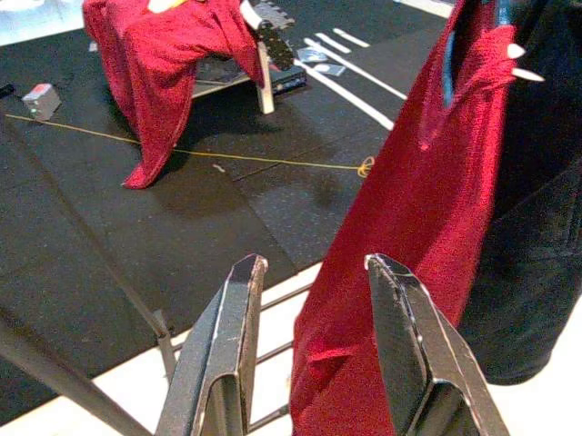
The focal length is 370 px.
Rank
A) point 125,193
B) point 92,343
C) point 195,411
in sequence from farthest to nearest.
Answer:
point 125,193, point 92,343, point 195,411

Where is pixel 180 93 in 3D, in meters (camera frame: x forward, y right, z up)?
(1.118, -0.339, 0.378)

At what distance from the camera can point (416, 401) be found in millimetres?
71

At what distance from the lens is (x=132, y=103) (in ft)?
4.39

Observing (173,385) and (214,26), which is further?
(214,26)

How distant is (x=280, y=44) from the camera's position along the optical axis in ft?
3.67

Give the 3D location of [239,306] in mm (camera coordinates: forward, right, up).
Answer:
(82, -12, -20)

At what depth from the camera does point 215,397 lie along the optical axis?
0.218 feet

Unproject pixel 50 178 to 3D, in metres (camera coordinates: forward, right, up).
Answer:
(0.483, -0.318, 0.051)

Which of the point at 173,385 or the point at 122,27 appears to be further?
the point at 122,27

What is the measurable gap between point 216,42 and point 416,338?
47.71 inches

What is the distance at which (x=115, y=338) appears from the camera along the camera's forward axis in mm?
905

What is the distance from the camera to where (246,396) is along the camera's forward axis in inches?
2.83

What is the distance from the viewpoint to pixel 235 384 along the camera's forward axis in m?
0.07

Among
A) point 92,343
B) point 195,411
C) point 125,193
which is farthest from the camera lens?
point 125,193

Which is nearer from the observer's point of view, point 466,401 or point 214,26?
point 466,401

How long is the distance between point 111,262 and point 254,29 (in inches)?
33.90

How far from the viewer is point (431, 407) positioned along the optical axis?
0.07m

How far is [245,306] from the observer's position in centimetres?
8.2

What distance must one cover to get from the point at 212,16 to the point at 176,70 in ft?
0.73

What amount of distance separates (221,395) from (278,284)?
0.94m

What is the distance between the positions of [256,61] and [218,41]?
13.3 cm

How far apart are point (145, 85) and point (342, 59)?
104.9 cm
